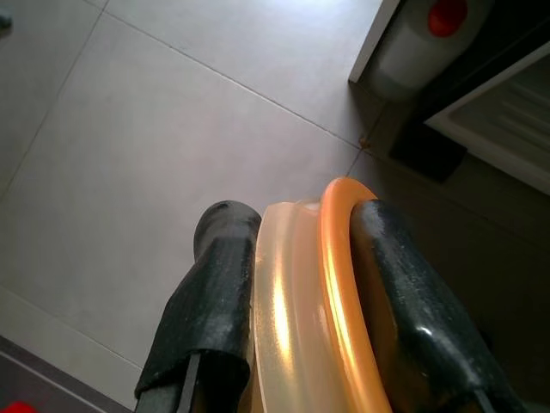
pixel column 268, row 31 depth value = 674 mm.
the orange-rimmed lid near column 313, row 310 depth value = 64 mm.
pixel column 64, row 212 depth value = 689 mm.
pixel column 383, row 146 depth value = 665 mm.
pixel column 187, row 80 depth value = 680 mm.
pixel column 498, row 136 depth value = 565 mm.
